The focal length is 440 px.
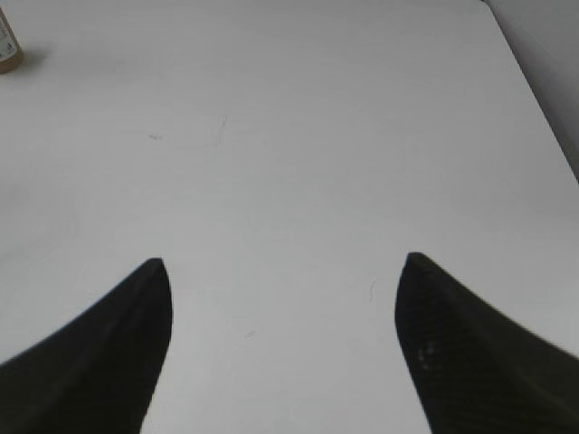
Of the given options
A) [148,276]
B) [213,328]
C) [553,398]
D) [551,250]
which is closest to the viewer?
[553,398]

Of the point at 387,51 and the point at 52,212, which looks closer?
the point at 52,212

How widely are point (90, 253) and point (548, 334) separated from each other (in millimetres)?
359

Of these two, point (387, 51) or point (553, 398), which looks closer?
point (553, 398)

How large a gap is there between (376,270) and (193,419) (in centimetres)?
17.2

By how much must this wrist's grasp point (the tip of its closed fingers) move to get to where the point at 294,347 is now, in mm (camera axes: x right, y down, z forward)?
(3, 80, 199)

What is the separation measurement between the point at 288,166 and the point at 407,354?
0.317m

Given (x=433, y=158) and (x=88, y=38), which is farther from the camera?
(x=88, y=38)

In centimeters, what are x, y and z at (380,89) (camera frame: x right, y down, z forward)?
(9.9, -12.4, 49.4)

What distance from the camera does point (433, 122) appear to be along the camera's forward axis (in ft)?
1.517

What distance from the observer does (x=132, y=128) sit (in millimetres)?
449

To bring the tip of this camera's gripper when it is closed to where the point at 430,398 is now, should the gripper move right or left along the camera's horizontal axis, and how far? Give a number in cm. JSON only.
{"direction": "right", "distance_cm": 3.3}

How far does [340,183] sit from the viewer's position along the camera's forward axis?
412 millimetres

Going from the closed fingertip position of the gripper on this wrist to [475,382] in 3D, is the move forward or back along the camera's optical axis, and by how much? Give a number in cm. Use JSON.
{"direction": "back", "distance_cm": 3.9}

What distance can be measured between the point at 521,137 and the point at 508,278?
167 mm

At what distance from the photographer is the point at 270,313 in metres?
0.335

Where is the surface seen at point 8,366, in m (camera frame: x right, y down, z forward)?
(-0.044, 0.026, 0.070)

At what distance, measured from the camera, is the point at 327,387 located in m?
0.304

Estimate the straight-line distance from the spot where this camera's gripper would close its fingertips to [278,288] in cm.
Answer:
23.0

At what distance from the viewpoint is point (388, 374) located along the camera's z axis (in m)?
0.310

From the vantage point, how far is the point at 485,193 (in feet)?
1.339

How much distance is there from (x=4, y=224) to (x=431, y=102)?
1.395 ft

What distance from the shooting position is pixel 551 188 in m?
0.413

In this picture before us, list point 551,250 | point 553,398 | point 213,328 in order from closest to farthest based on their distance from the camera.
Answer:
point 553,398 < point 213,328 < point 551,250

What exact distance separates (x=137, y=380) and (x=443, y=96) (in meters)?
0.465

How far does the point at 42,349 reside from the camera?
0.248ft

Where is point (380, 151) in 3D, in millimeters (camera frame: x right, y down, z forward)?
(87, -48, 437)
